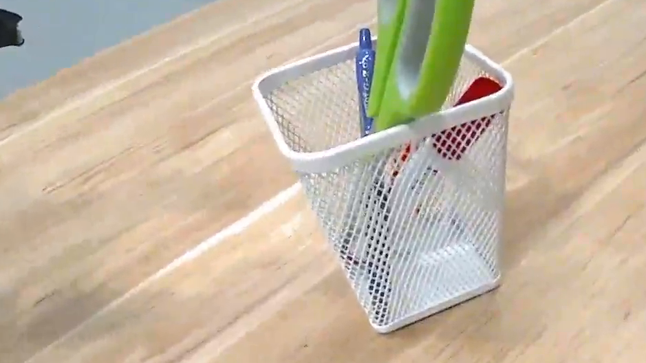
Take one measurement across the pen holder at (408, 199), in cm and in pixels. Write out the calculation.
Real span ≈ 8.4 cm
Opposite edges: (312, 209), (507, 126)
Apparent span = √((507 − 312)² + (209 − 126)²) = 212 px
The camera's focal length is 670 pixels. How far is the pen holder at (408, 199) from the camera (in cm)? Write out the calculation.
Depth = focal length × real span / apparent span = 670 × 8.4 / 212 = 26.5 cm
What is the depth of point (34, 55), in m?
1.797
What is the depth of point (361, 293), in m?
0.303
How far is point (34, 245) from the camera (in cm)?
45.0
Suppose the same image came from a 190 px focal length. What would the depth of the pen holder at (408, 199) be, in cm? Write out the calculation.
Depth = focal length × real span / apparent span = 190 × 8.4 / 212 = 7.5 cm
